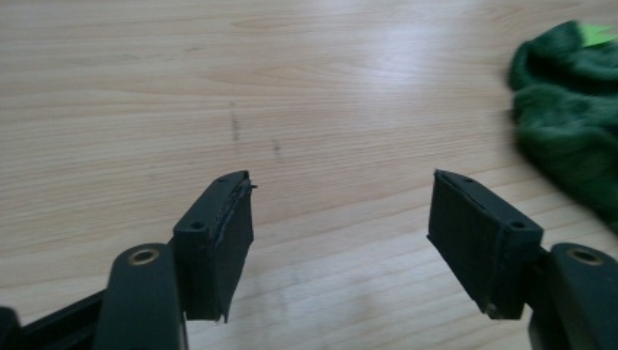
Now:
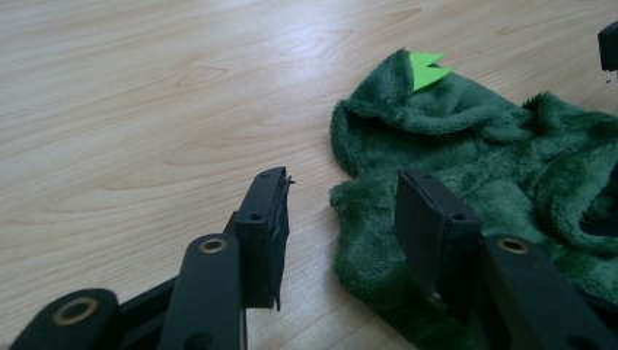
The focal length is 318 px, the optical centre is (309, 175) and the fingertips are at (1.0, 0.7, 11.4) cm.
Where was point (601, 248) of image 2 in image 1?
out of view
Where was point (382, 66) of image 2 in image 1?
[557, 28]
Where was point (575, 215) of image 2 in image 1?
out of view
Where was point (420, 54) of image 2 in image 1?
[590, 25]
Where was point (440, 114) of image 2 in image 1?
[605, 65]
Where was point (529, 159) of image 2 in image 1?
out of view
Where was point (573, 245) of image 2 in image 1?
out of view
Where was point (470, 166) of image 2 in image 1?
out of view
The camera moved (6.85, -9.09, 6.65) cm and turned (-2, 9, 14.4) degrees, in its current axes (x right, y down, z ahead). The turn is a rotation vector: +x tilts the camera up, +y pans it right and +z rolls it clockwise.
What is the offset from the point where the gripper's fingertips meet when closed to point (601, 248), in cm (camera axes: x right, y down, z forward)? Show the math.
In image 1: out of view, so can't triangulate
Depth ≈ 12.4 cm
Right of the camera = (x - centre x) · depth / focal length = (601 - 309) · 12.4 / 318 = 11.4 cm
Down from the camera = (y - centre y) · depth / focal length = (248 - 175) · 12.4 / 318 = 2.8 cm
From the fingertips = (right, down, depth) - fingertips = (11.4, 2.8, 12.4) - (1.0, 0.7, 11.4) = (10.4, 2.1, 1.0) cm
Would the fingertips close on that exact spot? no
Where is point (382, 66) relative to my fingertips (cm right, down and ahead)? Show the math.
In image 1: (557, 28)
Lens distortion: small
Without the rotation = (557, 28) rotated by (2, -9, -14.4) degrees = (449, -19)
Disparity in y = -19 - 66 = -85 px
Pixels from centre = -19 - 175 = -194 px
Depth = (focal length · move down - pixels from centre · move ahead) / disparity = (318 · (-9.09) - (-194) · 6.65) / (-85) = (-2890.62 - (-1290.1)) / (-85) = -1600.52 / (-85) = 18.8 cm
Right of the camera = (x - centre x) · depth / focal length = (382 - 309) · 18.8 / 318 = 4.3 cm
Down from the camera = (y - centre y) · depth / focal length = (66 - 175) · 18.8 / 318 = -6.4 cm
From the fingertips = (right, down, depth) - fingertips = (4.3, -6.4, 18.8) - (1.0, 0.7, 11.4) = (3.3, -7.1, 7.4) cm
Would the fingertips close on that exact spot? no
